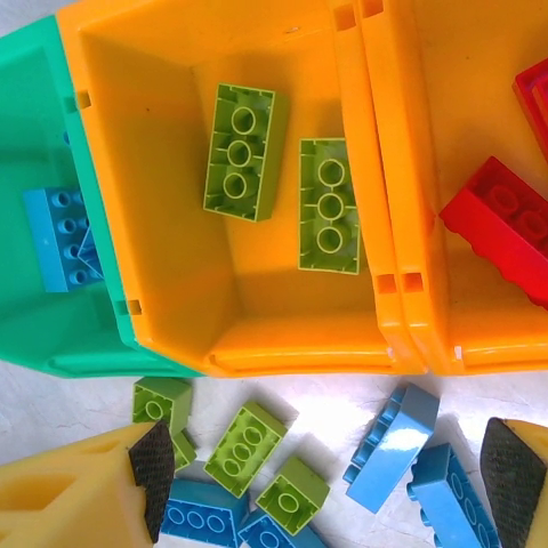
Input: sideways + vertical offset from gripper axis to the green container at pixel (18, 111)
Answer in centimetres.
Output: Left: 17.5 cm / up: 4.4 cm.
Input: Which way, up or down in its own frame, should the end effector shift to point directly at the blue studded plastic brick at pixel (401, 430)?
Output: Down.
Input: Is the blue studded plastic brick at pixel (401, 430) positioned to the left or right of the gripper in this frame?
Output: Right.
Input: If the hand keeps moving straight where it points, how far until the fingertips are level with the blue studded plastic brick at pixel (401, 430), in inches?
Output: Around 3.8 in.
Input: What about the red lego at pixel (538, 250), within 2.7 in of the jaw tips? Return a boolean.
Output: False
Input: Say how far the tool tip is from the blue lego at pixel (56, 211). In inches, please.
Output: Around 9.7 in.
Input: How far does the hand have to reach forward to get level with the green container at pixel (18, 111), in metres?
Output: Around 0.202 m.
